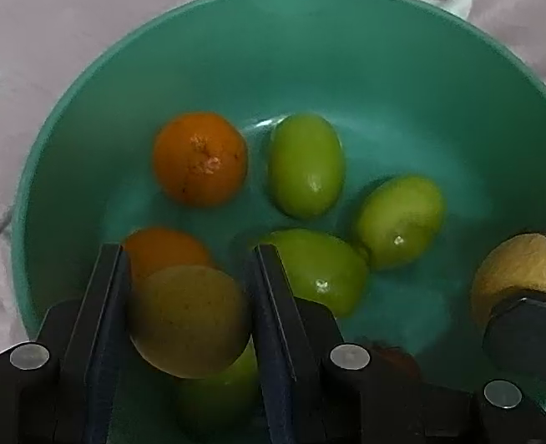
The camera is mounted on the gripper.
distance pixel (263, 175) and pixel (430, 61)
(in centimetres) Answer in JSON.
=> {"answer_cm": 9.5}
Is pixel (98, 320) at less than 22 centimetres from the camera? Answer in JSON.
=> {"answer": true}
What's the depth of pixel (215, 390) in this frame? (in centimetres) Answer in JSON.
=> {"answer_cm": 17.7}
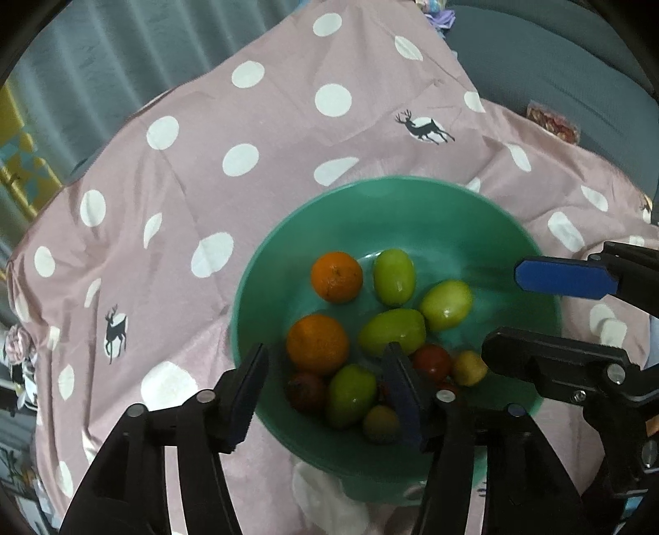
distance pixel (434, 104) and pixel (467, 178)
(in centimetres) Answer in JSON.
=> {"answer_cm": 19.9}
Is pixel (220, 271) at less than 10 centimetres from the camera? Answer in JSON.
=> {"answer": false}
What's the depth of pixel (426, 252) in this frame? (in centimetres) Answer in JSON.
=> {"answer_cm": 21.7}
